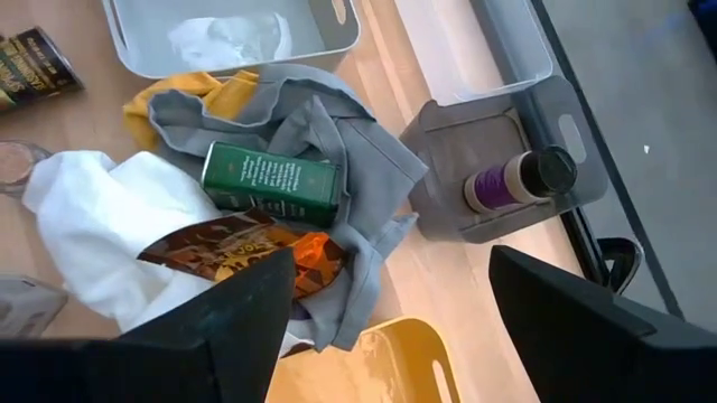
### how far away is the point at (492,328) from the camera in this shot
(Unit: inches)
It's 15.9 in away.

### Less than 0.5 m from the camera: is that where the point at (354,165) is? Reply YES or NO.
YES.

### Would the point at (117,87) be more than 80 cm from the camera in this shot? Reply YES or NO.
NO.

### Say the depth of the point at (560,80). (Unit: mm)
The point at (560,80) sits about 395 mm away.

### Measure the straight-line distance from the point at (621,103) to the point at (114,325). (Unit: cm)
Best guess: 225.9 cm.

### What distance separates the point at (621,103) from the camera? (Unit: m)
Somewhere near 1.831 m.

